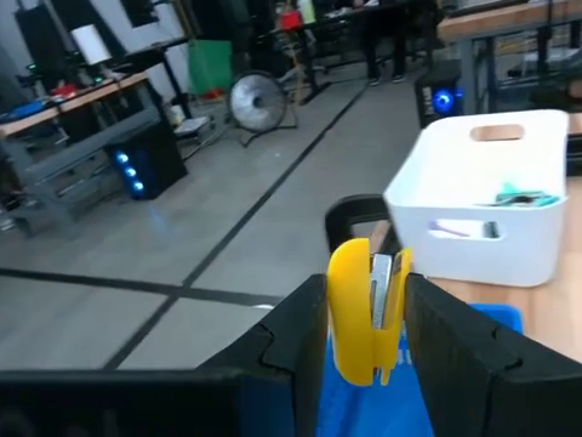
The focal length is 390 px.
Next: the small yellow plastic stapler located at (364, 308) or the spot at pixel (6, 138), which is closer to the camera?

the small yellow plastic stapler located at (364, 308)

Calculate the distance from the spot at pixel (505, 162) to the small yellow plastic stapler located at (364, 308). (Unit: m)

0.39 m

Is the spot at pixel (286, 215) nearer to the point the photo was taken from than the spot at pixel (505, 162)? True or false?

false

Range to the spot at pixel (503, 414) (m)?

0.05 m

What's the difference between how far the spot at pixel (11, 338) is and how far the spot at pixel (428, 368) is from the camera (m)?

2.02 m

